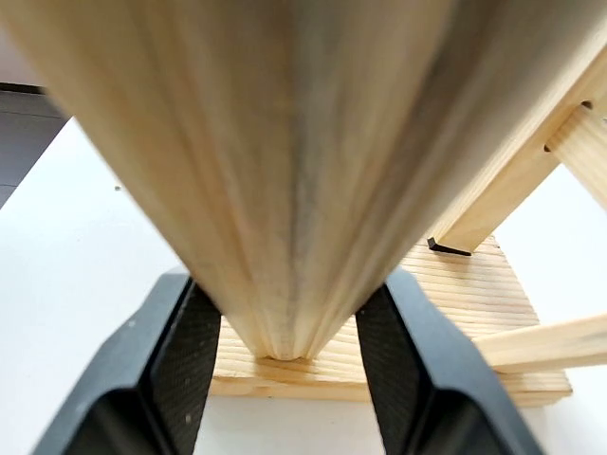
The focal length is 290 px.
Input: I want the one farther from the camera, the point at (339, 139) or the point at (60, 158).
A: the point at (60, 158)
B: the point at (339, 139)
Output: A
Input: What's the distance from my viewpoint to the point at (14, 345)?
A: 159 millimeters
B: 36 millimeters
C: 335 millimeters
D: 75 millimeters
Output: A
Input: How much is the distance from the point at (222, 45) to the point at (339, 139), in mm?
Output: 16 millimeters.
